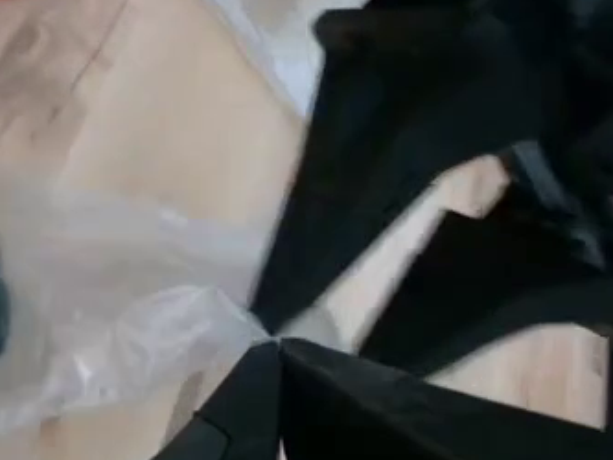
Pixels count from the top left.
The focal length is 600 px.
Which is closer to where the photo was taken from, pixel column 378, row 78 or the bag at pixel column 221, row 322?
pixel column 378, row 78
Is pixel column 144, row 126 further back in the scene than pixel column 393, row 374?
yes
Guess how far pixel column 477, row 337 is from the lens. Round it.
17 centimetres
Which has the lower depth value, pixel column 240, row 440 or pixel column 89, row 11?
pixel column 240, row 440
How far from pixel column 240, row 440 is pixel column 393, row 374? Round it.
3 centimetres
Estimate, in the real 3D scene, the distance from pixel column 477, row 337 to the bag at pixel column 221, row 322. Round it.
14 centimetres
